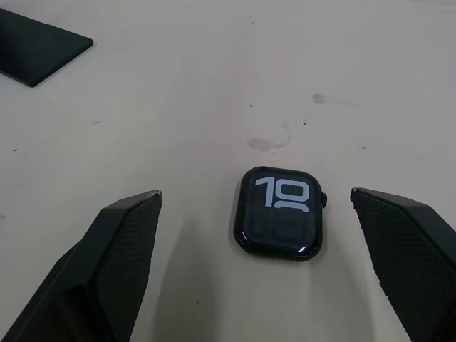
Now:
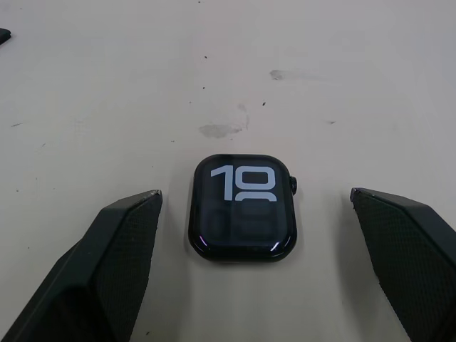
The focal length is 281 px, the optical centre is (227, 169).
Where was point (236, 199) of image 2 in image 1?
[275, 206]
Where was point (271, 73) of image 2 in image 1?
[313, 97]
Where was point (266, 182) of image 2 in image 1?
[301, 194]
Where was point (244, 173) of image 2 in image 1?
[283, 185]
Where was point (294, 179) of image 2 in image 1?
[325, 195]
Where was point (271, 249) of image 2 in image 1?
[299, 251]
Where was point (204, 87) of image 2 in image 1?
[253, 104]
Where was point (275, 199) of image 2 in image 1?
[307, 210]
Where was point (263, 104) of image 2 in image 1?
[304, 124]
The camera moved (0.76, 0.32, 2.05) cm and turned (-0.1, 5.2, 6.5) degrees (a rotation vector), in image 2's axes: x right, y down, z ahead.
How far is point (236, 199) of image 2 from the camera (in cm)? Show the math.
In image 1: (275, 206)
Lens distortion: small
Without the rotation = (275, 206) rotated by (0.1, -5.2, -6.5) degrees = (253, 201)
Disparity in x = 253 − 236 = 17 px
Pixels from centre = 253 − 227 = 26 px
Depth = (focal length × move right − pixels from centre × move ahead) / disparity = (281 × 0.76 − 26 × 2.05) / 17 = (213.56 − 53.3) / 17 = 160.26 / 17 = 9.4 cm
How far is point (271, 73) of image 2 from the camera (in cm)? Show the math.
In image 1: (313, 97)
Lens distortion: small
Without the rotation = (313, 97) rotated by (0.1, -5.2, -6.5) degrees = (277, 90)
Disparity in y = 90 − 73 = 17 px
Pixels from centre = 90 − 169 = -79 px
Depth = (focal length × move down − pixels from centre × move ahead) / disparity = (281 × 0.32 − (-79) × 2.05) / 17 = (89.92 − (-161.95)) / 17 = 251.87 / 17 = 14.8 cm
